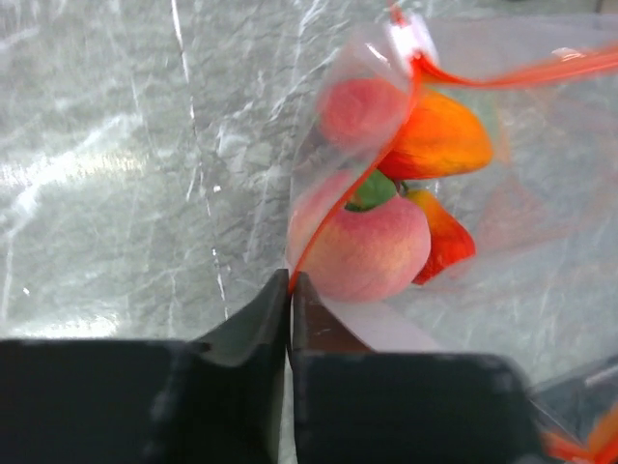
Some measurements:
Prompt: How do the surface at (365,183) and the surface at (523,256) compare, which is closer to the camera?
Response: the surface at (365,183)

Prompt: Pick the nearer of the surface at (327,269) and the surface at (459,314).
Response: the surface at (327,269)

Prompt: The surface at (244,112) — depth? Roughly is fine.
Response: 280 mm

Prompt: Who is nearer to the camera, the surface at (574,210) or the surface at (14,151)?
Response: the surface at (14,151)

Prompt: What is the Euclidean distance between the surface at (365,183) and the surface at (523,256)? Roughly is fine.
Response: 278 mm

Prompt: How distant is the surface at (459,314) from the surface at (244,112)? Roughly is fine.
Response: 269 mm

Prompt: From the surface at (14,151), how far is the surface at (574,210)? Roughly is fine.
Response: 499 mm

